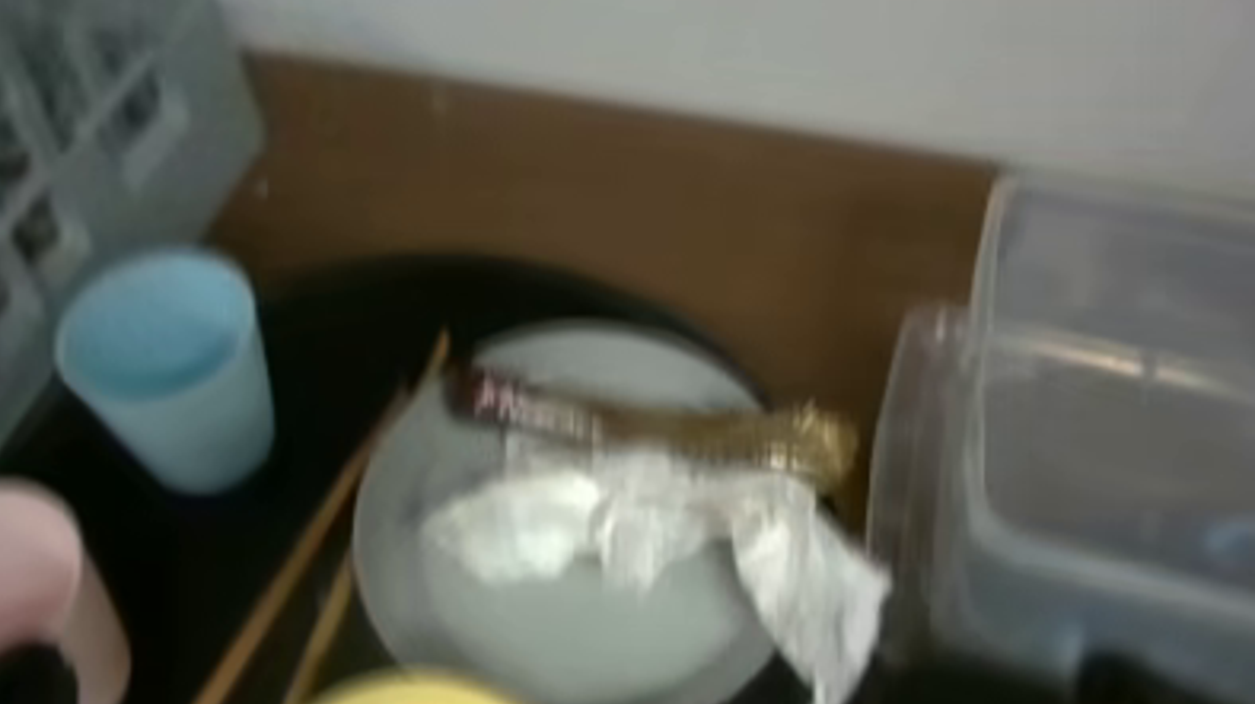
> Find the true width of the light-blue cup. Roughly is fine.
10 centimetres
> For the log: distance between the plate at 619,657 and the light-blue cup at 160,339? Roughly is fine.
23 centimetres
